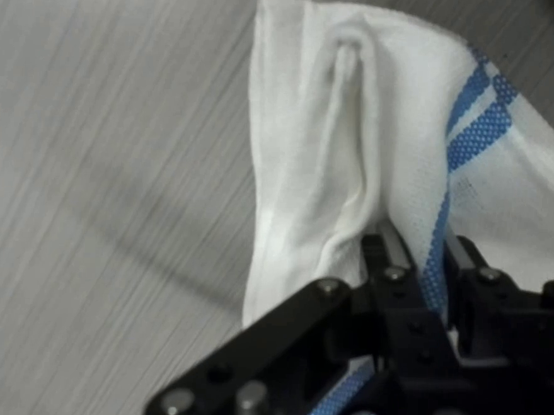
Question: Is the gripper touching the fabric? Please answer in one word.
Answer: Yes

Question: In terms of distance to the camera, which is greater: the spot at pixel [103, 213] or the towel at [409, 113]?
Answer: The spot at pixel [103, 213]

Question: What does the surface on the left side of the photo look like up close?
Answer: It is grey with fine, streaky parallel lines, like brushed metal.

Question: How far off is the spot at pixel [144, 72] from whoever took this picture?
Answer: 0.159 m

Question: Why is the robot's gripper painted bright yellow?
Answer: The gripper isn't yellow; it is black with silvery screws.

